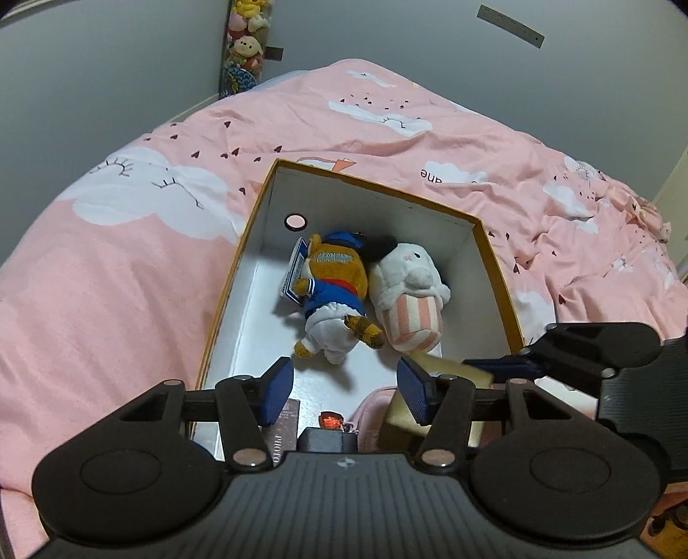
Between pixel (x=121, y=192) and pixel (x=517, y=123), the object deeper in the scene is pixel (x=517, y=123).
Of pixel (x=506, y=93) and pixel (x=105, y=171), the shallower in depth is pixel (x=105, y=171).
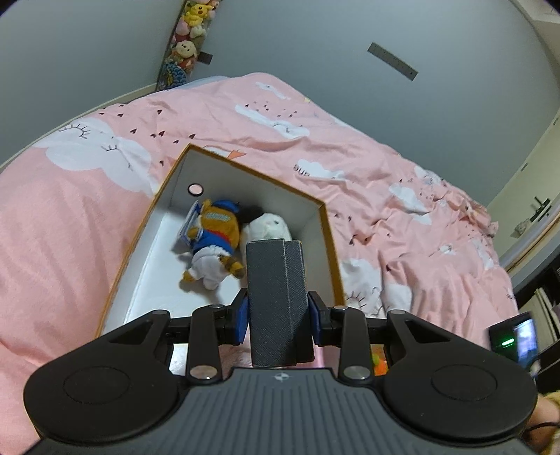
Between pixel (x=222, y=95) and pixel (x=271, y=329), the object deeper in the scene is pixel (x=222, y=95).
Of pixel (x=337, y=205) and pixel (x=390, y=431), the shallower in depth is pixel (x=390, y=431).
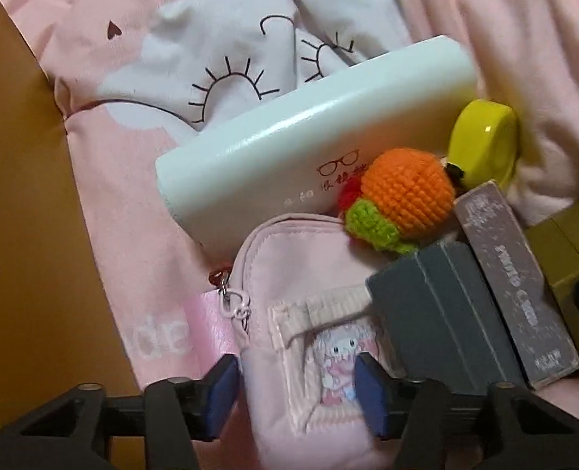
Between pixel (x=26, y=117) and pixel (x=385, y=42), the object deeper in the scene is pixel (x=385, y=42).
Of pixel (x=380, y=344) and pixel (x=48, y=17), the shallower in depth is pixel (x=380, y=344).
